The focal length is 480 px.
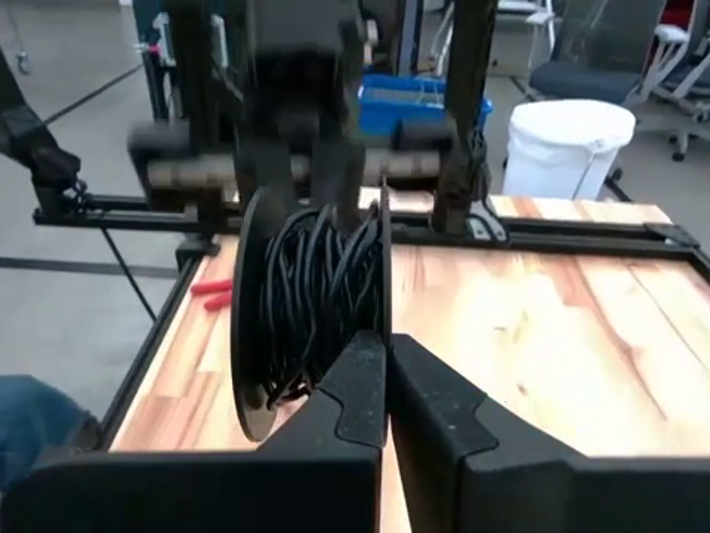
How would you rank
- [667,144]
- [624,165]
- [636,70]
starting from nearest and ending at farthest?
[636,70] < [624,165] < [667,144]

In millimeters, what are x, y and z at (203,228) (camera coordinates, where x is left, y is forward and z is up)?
(230, 718, 57)

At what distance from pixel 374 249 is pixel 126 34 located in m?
5.995

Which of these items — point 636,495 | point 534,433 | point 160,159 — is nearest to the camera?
point 636,495

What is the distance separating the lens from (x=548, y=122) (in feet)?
5.675

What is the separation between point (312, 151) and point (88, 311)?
1.713 metres

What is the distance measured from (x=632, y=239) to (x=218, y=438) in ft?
2.241

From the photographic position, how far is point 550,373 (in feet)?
1.748

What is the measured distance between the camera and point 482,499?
0.054 meters

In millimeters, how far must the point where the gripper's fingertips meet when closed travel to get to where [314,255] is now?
32

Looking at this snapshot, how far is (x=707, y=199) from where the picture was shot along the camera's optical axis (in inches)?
107.13

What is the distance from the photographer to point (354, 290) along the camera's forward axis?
0.401 ft

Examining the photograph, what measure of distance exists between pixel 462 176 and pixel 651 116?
11.774 feet

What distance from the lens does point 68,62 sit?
4183 millimetres

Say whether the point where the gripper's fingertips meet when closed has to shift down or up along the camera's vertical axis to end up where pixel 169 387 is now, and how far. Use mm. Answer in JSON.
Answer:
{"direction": "down", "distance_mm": 105}

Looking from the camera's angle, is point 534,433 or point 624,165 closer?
point 534,433

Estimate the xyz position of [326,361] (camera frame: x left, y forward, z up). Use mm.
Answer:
(7, 120, -24)

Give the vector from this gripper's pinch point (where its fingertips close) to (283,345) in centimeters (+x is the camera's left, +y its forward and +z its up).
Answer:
(2.6, 1.4, -0.1)

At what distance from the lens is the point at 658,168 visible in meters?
3.044

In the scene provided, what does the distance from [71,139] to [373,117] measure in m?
1.991

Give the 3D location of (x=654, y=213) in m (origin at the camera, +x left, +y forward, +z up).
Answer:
(-0.519, 0.842, 0.091)

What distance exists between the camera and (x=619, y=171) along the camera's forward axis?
2945 mm

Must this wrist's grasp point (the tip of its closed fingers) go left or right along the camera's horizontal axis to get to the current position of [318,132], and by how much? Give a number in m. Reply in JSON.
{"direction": "left", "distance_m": 0.026}

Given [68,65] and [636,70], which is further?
[68,65]

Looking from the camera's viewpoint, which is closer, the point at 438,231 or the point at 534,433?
the point at 534,433

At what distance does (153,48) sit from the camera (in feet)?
7.381

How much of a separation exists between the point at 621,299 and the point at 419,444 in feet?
2.193
